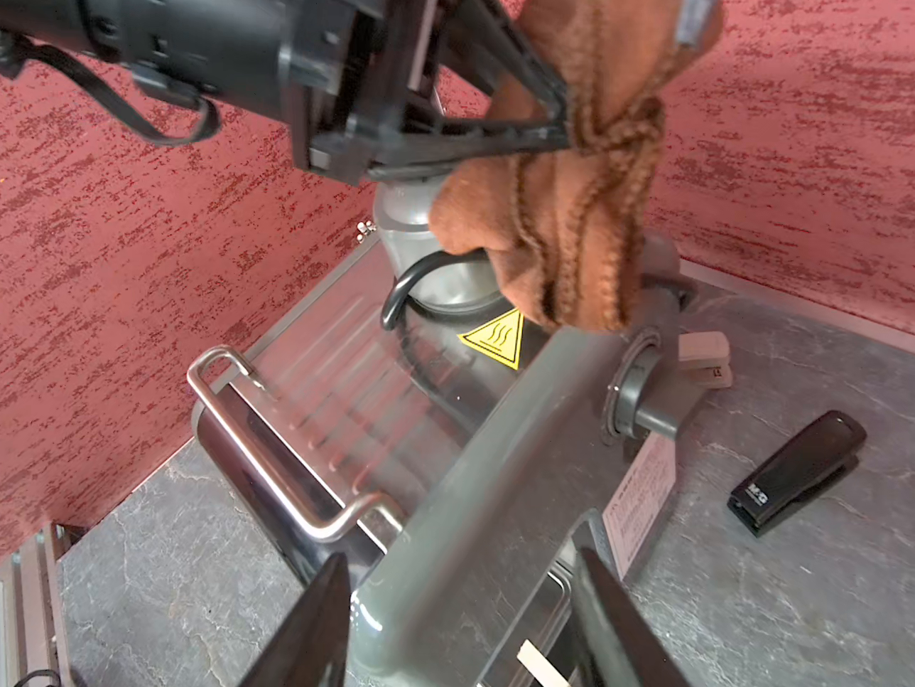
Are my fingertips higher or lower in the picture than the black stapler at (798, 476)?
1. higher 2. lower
2
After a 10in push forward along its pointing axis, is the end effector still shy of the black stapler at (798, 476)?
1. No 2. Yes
1
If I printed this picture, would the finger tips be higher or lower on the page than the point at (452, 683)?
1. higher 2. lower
1
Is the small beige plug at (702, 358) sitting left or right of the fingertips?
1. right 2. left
1
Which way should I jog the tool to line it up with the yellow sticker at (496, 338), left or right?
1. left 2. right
2
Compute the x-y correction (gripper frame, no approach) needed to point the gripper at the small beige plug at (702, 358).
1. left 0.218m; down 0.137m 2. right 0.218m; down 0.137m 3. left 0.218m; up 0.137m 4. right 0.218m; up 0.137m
2
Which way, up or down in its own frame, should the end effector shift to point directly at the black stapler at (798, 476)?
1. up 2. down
2
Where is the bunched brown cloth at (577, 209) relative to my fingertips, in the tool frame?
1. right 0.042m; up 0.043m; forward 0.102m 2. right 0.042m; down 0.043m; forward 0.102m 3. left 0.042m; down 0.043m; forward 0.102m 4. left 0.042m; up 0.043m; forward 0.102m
1
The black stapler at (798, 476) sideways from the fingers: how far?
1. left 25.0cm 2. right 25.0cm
2
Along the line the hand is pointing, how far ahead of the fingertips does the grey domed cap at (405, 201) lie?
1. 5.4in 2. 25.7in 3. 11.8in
1
